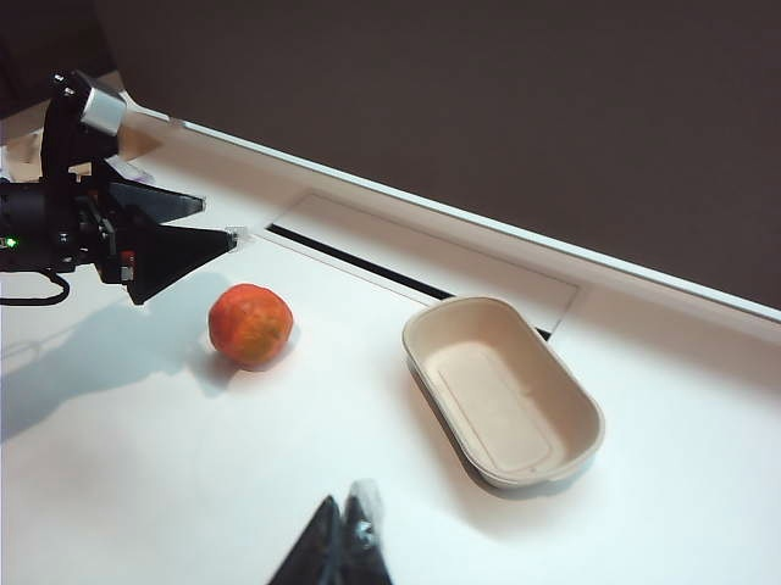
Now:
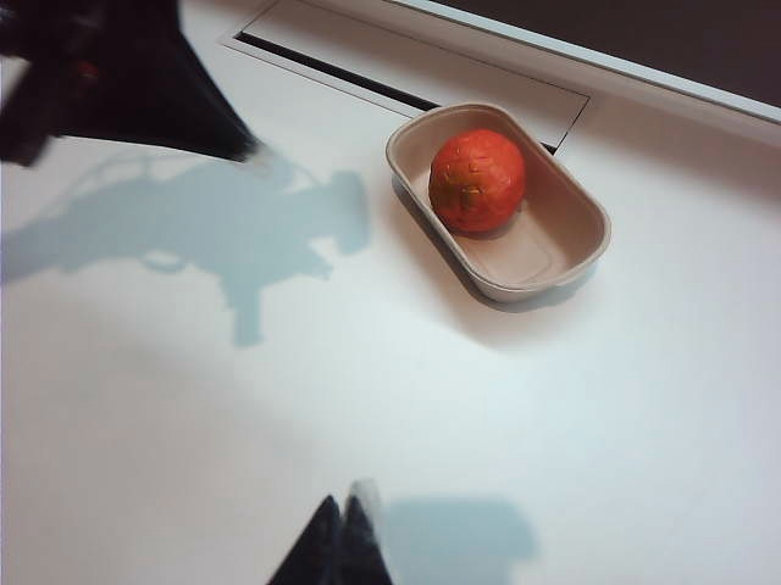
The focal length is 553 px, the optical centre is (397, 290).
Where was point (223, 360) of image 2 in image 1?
[234, 540]
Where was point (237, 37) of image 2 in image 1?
[268, 228]
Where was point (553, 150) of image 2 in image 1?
[547, 335]
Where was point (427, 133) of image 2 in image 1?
[440, 320]
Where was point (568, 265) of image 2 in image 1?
[566, 455]
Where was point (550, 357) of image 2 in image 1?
[554, 550]
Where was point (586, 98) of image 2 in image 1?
[575, 287]
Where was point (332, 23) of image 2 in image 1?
[355, 217]
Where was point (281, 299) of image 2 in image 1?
[294, 477]
